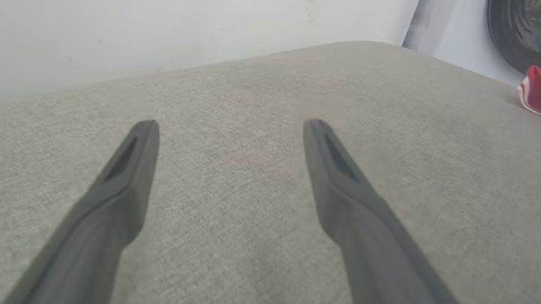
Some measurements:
the surface at <276, 207> distance from viewpoint (cm)	20
range to the surface at <399, 149> (cm)	28
farther target (the surface at <440, 9>, the surface at <31, 64>)	surface at <440, 9>
the surface at <315, 90> depth (from camera) (cm)	35
the surface at <76, 10> camera distance (cm)	41
dist the surface at <363, 201> to the surface at <76, 10> (cm)	46
direct distance the surface at <315, 90>–the surface at <399, 149> (cm)	10
the surface at <363, 201> observed depth (cm)	8
